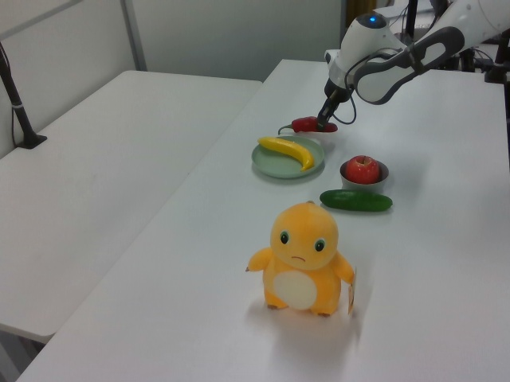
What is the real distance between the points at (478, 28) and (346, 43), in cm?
30.2
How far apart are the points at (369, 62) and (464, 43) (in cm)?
20.8
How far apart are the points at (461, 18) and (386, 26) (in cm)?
19.9
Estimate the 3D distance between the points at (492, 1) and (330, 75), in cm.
42.0
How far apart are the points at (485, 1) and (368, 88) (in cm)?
28.0
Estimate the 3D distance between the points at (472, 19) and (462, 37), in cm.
3.7
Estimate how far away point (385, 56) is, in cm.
110.8
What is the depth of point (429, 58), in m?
1.005
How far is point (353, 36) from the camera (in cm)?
113.4
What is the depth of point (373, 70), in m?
1.077
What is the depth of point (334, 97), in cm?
127.6
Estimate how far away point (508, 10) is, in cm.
91.4
